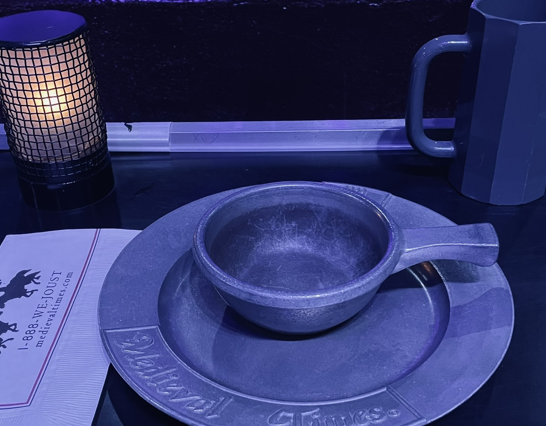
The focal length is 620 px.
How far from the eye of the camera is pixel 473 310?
0.49m

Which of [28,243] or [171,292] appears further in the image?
[28,243]

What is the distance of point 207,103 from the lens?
94cm

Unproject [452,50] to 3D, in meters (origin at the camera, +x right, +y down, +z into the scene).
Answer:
(0.18, -0.17, 0.64)

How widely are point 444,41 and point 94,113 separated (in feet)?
1.25

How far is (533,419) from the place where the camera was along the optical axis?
17.5 inches

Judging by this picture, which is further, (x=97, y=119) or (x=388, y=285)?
(x=97, y=119)

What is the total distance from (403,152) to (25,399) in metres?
0.53

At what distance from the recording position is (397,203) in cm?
62

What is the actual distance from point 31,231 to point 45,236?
0.03 m

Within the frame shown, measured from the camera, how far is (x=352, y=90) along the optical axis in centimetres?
92

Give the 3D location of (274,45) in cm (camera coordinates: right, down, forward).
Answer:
(0, -24, 88)

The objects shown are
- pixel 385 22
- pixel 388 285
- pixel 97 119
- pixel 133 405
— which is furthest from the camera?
pixel 385 22

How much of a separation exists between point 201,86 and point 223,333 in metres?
0.51

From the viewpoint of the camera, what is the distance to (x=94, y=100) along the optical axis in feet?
2.25

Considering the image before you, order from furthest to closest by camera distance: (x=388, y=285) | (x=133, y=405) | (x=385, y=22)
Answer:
(x=385, y=22), (x=388, y=285), (x=133, y=405)

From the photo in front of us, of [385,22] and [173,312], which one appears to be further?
[385,22]

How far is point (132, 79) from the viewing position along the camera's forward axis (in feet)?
3.02

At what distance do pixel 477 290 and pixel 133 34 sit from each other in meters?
0.60

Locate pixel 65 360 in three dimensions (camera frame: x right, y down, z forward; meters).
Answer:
(-0.17, 0.12, 0.50)

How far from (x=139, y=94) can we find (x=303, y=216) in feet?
1.59

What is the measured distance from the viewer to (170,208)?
69cm

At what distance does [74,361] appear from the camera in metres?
0.50
